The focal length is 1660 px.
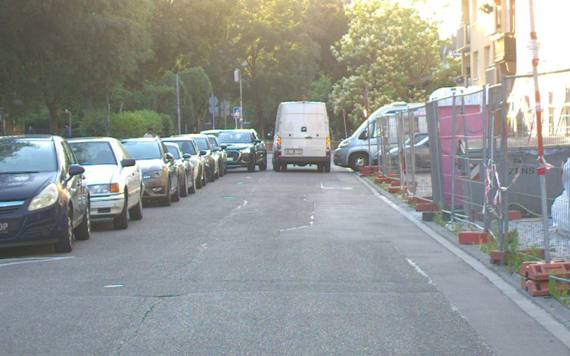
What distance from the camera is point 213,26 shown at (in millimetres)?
70100

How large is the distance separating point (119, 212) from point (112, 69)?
80.7 feet

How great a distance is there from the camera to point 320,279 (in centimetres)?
1653

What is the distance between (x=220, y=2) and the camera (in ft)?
231

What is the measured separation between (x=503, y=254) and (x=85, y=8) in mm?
26832

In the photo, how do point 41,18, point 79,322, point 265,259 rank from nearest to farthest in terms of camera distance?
point 79,322 → point 265,259 → point 41,18

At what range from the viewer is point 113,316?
13375 millimetres

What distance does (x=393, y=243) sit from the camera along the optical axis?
2180cm

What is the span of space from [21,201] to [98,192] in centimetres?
516

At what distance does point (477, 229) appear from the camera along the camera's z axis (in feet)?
80.5

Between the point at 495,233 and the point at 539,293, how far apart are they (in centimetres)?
611

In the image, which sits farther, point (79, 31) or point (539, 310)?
point (79, 31)

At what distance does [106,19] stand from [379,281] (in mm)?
29128

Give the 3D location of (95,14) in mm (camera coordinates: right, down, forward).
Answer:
(-5062, -4349, 44310)

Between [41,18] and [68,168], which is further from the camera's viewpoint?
[41,18]

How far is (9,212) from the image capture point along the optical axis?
19.7 m

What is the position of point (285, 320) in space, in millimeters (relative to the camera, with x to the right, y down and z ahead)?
(1, 1115, 13061)

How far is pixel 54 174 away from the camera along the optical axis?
808 inches

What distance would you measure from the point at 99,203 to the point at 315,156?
36171mm

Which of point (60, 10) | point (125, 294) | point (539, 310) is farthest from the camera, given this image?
point (60, 10)

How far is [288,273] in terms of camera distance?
676 inches

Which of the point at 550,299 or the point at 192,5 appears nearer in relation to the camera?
the point at 550,299

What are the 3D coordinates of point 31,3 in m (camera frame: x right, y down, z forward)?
(-6.68, -4.58, 43.68)
